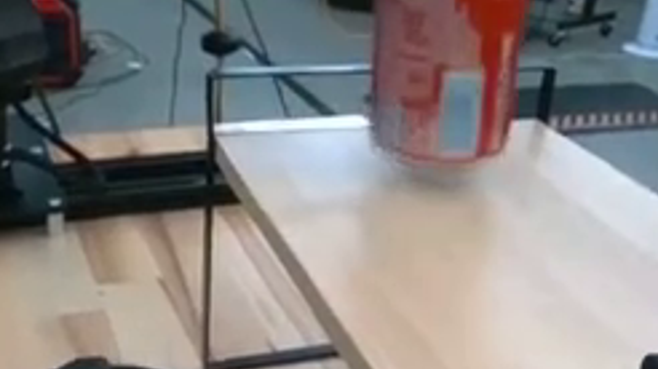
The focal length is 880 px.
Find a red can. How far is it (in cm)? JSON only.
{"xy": [450, 6], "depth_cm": 36.4}
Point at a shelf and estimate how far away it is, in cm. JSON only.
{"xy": [579, 340], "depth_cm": 30.0}
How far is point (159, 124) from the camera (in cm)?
295.9
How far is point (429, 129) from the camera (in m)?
0.393
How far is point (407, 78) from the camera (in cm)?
38.4
